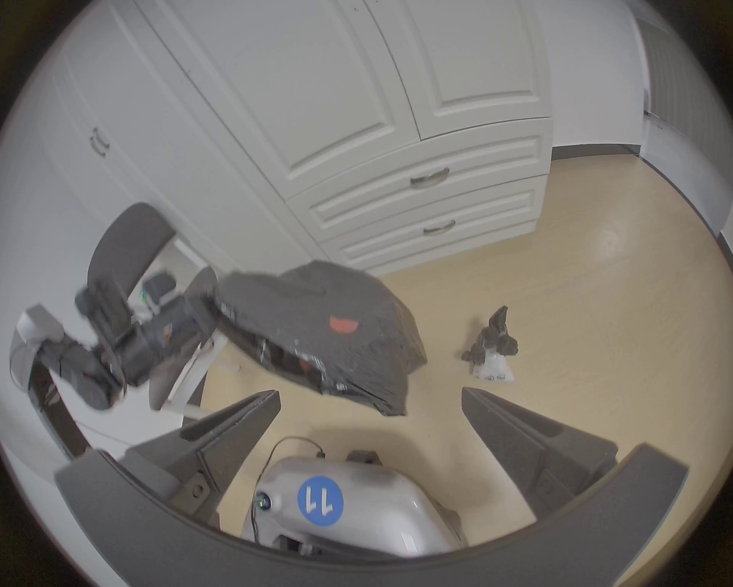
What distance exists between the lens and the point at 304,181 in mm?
470

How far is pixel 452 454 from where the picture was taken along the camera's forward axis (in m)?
0.397

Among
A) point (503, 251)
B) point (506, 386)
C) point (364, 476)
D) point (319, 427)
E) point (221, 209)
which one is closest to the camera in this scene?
point (364, 476)

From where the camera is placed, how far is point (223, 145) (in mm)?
351

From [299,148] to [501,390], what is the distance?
0.803 metres

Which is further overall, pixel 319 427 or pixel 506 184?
pixel 319 427

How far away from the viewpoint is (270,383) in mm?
740

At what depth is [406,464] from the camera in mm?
424

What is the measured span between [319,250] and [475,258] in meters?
0.575

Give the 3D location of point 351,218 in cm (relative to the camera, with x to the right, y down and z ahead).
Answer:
(-4.2, -22.8, 57.5)

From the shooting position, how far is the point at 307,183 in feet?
1.552

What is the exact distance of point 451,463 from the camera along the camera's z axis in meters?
0.384

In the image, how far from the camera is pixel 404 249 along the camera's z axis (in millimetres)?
690

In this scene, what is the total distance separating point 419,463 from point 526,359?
1.326ft

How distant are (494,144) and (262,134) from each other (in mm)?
580

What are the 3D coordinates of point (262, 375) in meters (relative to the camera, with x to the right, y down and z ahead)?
(-0.458, 0.361, 0.777)

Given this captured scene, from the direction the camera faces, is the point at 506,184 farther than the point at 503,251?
No

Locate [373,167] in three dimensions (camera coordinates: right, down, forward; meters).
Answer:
(0.021, -0.321, 0.450)

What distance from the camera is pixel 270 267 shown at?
0.729 metres

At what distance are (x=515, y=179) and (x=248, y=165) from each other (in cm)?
75.3

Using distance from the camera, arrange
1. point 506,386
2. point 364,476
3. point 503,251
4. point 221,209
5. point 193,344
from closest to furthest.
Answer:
point 364,476
point 193,344
point 506,386
point 221,209
point 503,251

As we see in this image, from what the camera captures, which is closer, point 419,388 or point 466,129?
point 466,129

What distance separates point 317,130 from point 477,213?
525 millimetres
